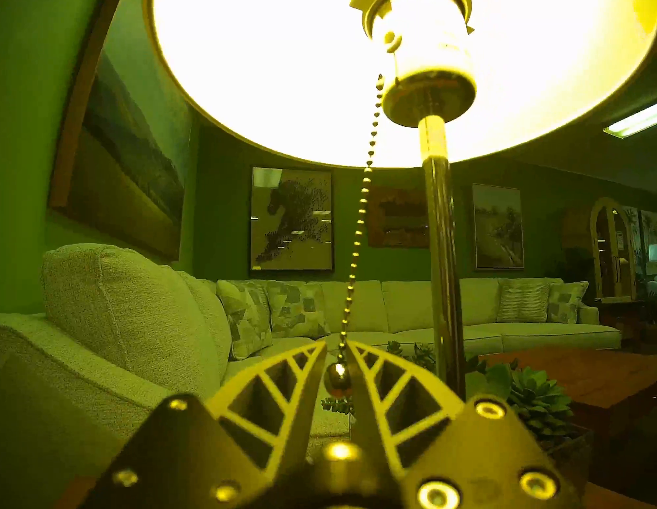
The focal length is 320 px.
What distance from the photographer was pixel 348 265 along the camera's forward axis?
9.754 feet

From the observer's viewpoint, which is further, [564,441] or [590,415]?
[590,415]

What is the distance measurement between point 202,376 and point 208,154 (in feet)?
8.45

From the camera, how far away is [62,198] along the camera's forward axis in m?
0.70

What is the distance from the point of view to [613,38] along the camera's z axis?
0.401 feet

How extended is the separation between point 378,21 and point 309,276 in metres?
2.75

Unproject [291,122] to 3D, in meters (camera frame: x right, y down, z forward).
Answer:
(-0.025, -0.088, 0.208)

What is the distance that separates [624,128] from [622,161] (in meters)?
1.19

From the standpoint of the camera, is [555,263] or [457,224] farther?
[555,263]

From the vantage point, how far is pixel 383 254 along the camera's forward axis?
310.0 centimetres

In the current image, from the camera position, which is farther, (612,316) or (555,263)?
(555,263)

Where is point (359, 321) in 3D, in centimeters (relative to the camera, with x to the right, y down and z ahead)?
(26.1, 55.3, 261.1)

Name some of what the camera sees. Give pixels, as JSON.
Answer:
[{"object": "beaded chain", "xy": [360, 225]}]

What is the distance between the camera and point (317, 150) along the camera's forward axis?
0.768ft

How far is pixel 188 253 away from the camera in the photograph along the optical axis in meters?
2.48

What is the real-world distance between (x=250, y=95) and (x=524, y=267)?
4.12 metres

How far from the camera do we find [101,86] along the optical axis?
810 mm

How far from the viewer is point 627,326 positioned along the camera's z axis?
2595 millimetres
